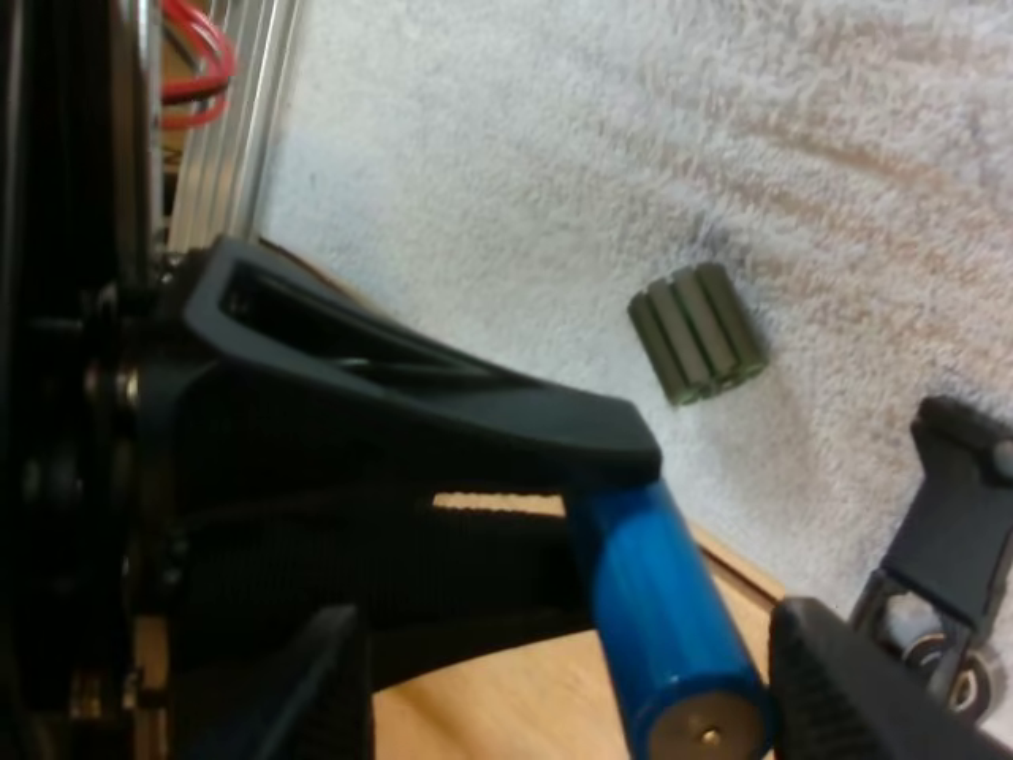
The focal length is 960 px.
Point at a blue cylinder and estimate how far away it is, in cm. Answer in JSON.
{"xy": [690, 695], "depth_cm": 11.0}
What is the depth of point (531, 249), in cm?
44.0
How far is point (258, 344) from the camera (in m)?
0.127
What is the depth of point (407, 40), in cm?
49.3
